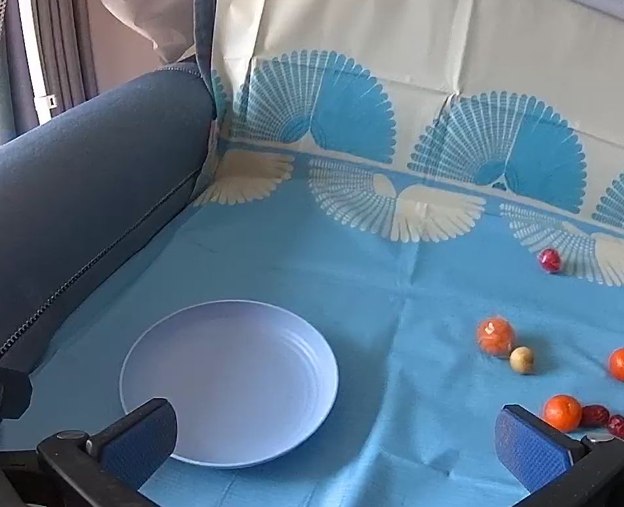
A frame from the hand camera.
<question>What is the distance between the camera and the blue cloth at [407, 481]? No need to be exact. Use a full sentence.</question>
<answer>Seen from the camera, the blue cloth at [407, 481] lies at a depth of 36 centimeters.</answer>
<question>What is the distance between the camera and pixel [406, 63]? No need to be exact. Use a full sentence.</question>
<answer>Seen from the camera, pixel [406, 63] lies at a depth of 68 centimeters.</answer>
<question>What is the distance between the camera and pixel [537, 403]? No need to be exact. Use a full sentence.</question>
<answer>Seen from the camera, pixel [537, 403] lies at a depth of 42 centimeters.</answer>
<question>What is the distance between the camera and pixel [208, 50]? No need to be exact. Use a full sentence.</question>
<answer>Seen from the camera, pixel [208, 50] lies at a depth of 76 centimeters.</answer>
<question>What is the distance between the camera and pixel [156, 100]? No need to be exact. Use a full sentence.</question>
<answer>Seen from the camera, pixel [156, 100] lies at a depth of 68 centimeters.</answer>
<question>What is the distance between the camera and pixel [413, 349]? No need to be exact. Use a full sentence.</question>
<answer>Seen from the camera, pixel [413, 349] lies at a depth of 49 centimeters.</answer>
